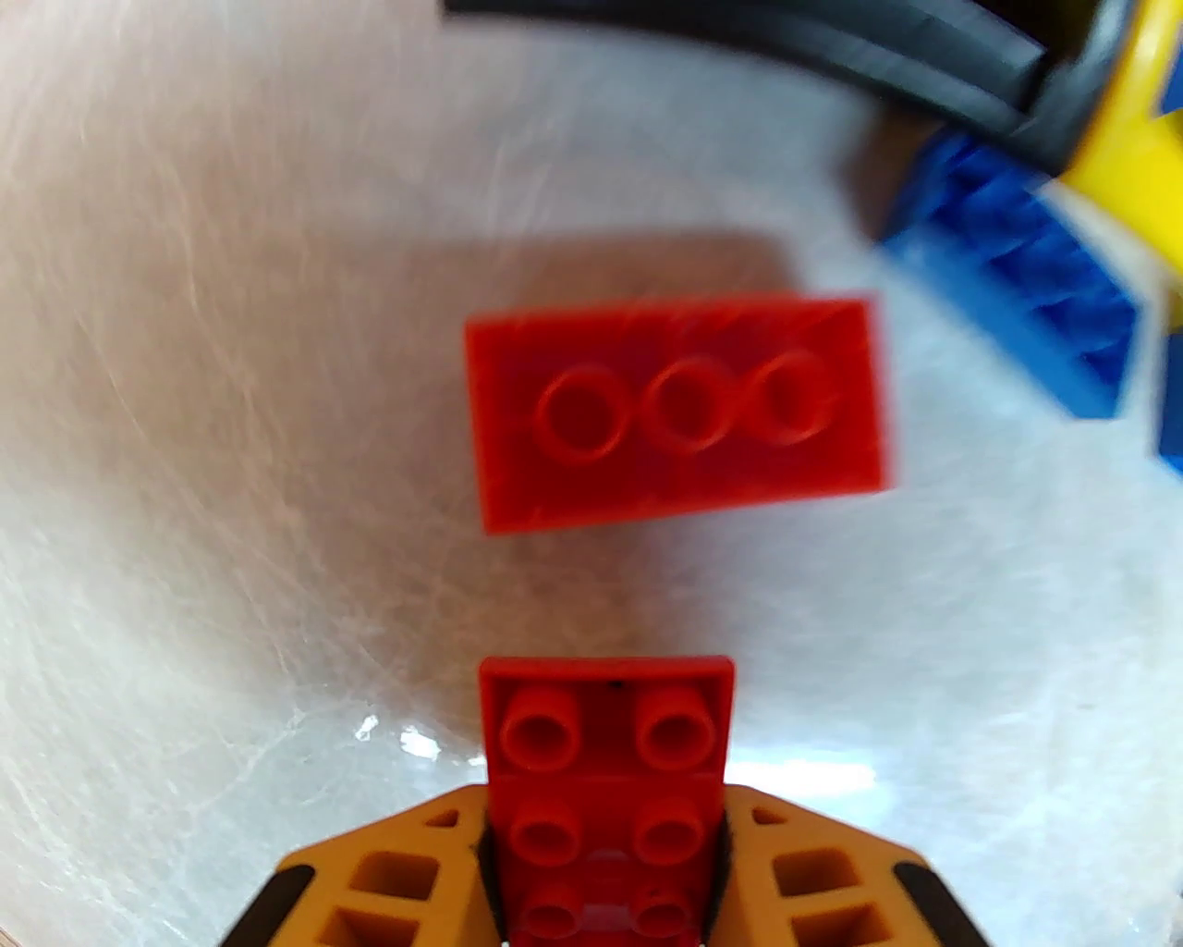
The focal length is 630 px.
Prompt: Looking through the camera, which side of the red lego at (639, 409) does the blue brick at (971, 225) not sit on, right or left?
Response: left

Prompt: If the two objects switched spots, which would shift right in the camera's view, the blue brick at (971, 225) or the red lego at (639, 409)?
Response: the red lego

